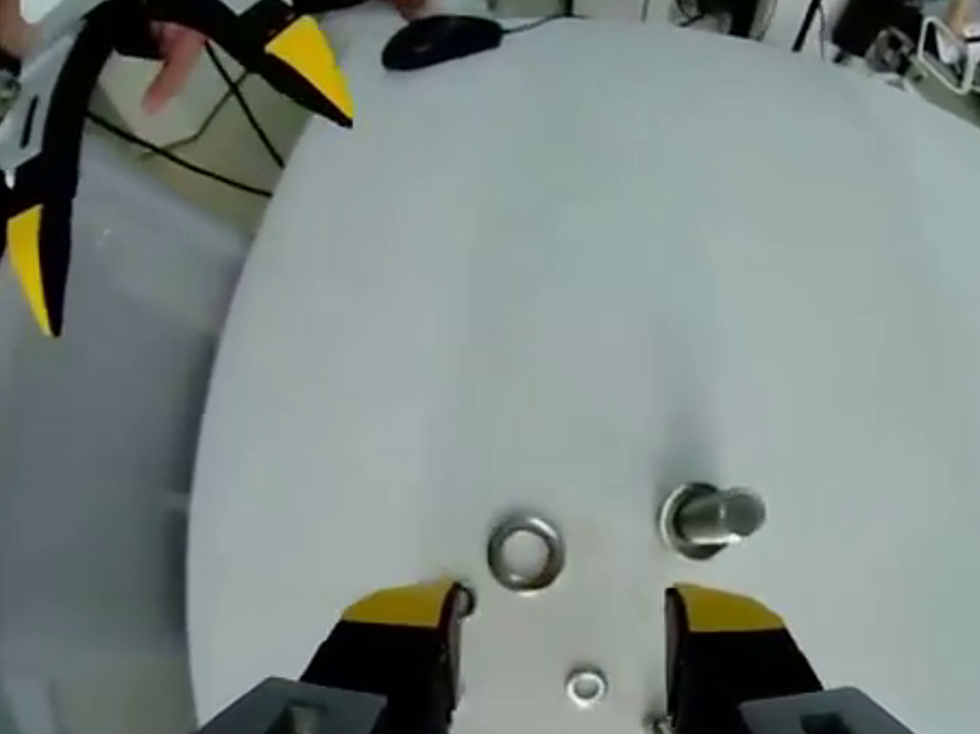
By my estimate, the large washer is 8.0 inches from the camera.
The width of the large washer is 1.4 inches.
Measured in 3D, the distance from the worktop at pixel (702, 184) to the large upright bolt at pixel (706, 517) is 8.7 inches.
